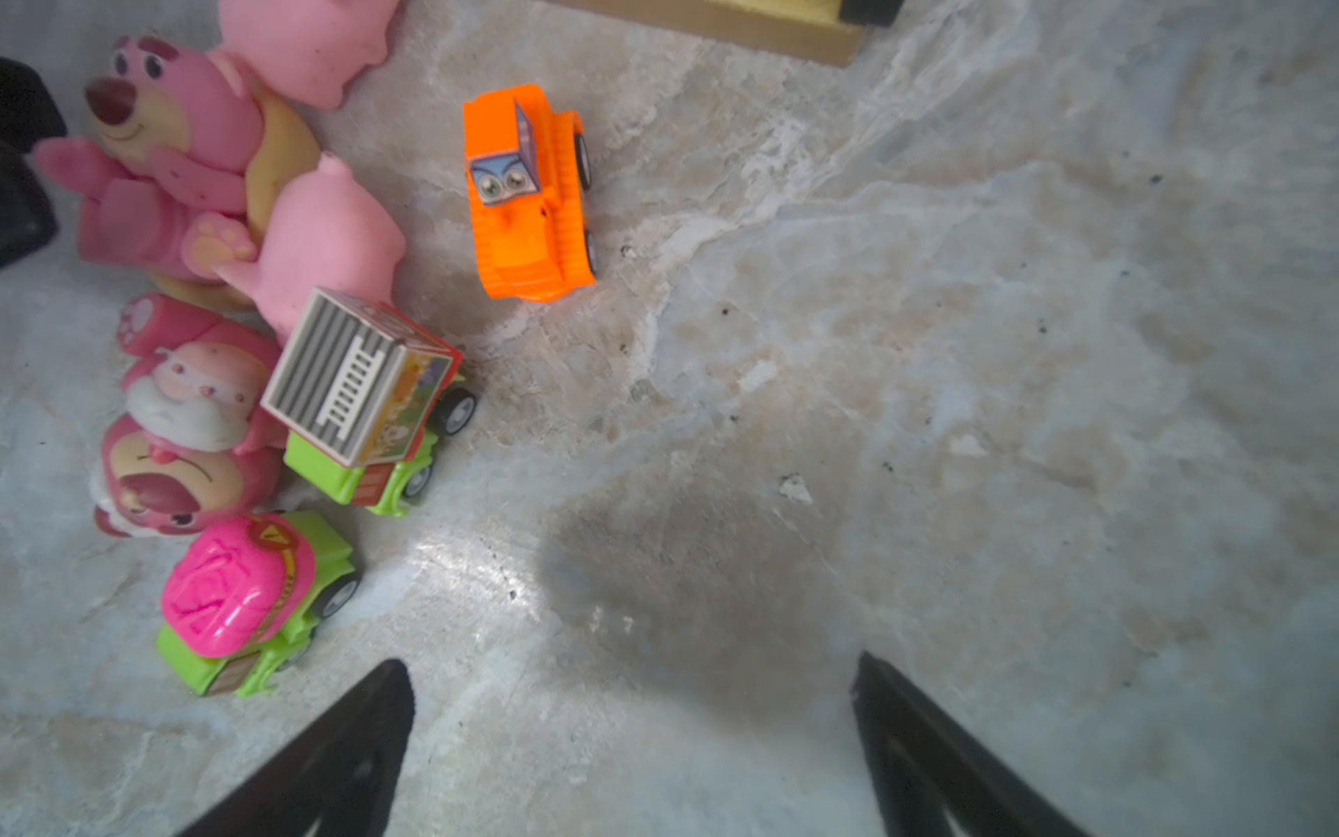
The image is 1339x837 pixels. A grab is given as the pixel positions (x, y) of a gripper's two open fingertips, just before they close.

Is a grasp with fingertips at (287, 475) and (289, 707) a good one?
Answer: No

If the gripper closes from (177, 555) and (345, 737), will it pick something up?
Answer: Yes

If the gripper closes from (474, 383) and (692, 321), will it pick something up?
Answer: No

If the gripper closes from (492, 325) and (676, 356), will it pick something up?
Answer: No

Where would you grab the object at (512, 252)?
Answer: [[446, 227], [631, 195]]

